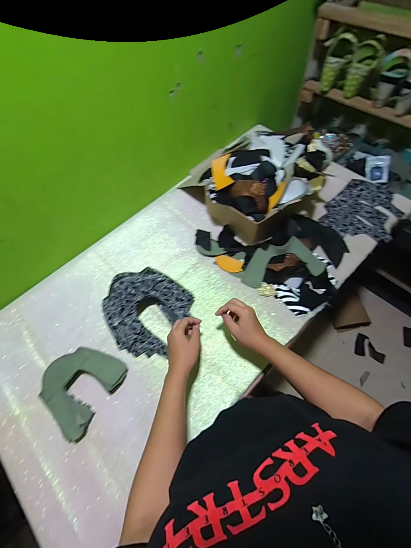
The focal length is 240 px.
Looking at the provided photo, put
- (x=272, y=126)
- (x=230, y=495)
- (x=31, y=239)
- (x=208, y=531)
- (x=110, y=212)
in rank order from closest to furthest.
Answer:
(x=208, y=531), (x=230, y=495), (x=31, y=239), (x=110, y=212), (x=272, y=126)

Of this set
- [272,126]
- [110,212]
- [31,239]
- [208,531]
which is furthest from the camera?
[272,126]

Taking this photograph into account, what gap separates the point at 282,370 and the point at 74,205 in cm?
64.2

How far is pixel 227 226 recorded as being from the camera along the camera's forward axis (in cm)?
73.9

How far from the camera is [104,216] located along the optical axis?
73.4cm

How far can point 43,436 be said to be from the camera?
1.695ft

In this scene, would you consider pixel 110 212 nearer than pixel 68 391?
No

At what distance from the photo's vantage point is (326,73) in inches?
30.19

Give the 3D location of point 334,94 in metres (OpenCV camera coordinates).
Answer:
(0.430, -0.599, 0.817)

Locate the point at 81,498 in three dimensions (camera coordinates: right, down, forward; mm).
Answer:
(-235, 426, 462)

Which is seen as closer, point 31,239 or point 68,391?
point 68,391

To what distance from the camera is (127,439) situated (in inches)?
20.37

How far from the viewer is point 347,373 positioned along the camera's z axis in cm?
122.9

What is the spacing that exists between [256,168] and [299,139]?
18.0 cm

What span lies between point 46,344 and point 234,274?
51.4 centimetres

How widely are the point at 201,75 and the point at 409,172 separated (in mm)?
820

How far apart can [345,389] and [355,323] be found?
1085 millimetres

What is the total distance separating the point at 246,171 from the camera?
0.663 metres

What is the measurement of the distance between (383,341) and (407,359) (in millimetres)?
125

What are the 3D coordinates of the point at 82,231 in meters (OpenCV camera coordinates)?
(-0.359, -0.125, 0.712)

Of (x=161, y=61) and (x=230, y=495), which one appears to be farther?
(x=161, y=61)

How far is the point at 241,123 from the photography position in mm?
878

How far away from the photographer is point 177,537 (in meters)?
0.171
